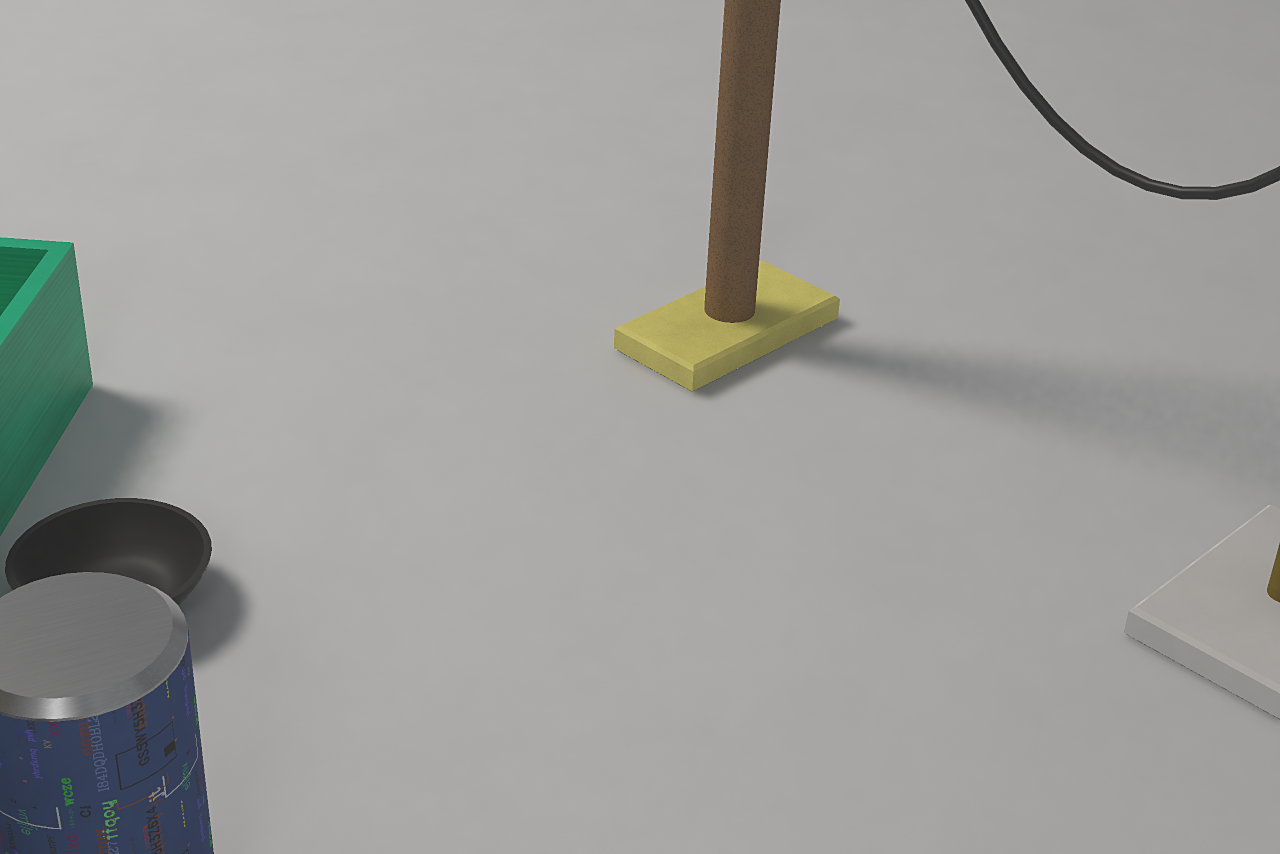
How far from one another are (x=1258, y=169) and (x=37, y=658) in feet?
2.777

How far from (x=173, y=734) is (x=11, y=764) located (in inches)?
1.79

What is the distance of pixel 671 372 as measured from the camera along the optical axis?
0.915m

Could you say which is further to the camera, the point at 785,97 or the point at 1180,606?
the point at 785,97

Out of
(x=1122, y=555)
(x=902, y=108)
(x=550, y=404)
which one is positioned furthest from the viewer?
(x=902, y=108)

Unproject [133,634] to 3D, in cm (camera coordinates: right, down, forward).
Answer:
(-14.8, 6.1, 55.6)

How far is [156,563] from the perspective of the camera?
77.5 centimetres

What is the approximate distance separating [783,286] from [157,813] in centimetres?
49.8

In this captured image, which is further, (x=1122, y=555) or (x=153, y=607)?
(x=1122, y=555)

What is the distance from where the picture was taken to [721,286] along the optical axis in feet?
3.051

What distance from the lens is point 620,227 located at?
1.054m

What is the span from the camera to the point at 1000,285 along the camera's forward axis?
1.015 m

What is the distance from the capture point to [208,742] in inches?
27.37

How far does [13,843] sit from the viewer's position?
56.2 centimetres

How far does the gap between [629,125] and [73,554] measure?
514 millimetres

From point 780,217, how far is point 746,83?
0.207m

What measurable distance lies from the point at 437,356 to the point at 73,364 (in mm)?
171

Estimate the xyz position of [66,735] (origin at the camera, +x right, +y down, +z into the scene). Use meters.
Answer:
(-0.161, 0.086, 0.534)

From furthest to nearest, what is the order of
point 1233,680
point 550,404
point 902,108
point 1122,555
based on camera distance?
point 902,108
point 550,404
point 1122,555
point 1233,680

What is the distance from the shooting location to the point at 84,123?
114.0cm

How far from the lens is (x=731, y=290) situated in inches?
36.59

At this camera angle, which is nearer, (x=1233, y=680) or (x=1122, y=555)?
(x=1233, y=680)

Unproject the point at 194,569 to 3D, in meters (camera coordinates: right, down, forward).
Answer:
(-0.177, 0.057, 0.757)
